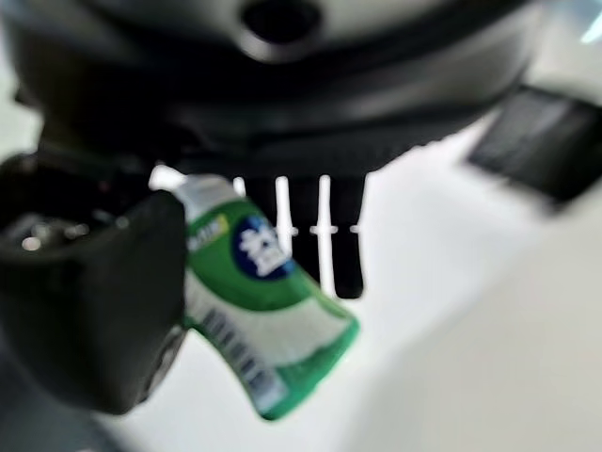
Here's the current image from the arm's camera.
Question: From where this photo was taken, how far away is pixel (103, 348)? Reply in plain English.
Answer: The estimated depth of pixel (103, 348) from the camera is 5.6 cm.

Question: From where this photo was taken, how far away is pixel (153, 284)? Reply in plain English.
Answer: The estimated depth of pixel (153, 284) from the camera is 6.3 cm.

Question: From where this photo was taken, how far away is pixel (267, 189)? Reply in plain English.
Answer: The estimated depth of pixel (267, 189) from the camera is 11.1 cm.

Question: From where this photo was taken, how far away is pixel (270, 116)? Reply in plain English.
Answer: The estimated depth of pixel (270, 116) from the camera is 5.2 cm.

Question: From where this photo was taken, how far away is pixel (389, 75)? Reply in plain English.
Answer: The estimated depth of pixel (389, 75) from the camera is 4.8 cm.

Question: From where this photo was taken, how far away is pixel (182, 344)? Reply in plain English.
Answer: The estimated depth of pixel (182, 344) from the camera is 8.2 cm.

